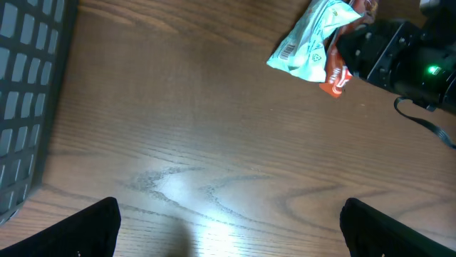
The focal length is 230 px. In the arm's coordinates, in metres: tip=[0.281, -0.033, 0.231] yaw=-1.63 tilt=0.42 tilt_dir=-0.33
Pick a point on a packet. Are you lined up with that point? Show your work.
Packet: at (298, 58)
Going straight down, the gripper lands at: (209, 143)
Gap right in the image ≈ 0.111 m
Gap up in the image ≈ 0.115 m
Image right, in the arm's axes = (cos(yaw), sin(yaw)) = (cos(-1.63), sin(-1.63)) = (-0.059, -0.998)
Image up, in the arm's axes = (-sin(yaw), cos(yaw)) = (0.998, -0.059)
Move = gap right × image right + gap up × image up = 0.111 × (-0.059, -0.998) + 0.115 × (0.998, -0.059) = (0.108, -0.118) m
Target = tip + move = (0.281, -0.033) + (0.108, -0.118) = (0.389, -0.151) m
Length of the move = √(0.108² + (-0.118)²) = 0.160 m
Lined up (within 0.02 m)? 0.160 ≥ 0.02, so no
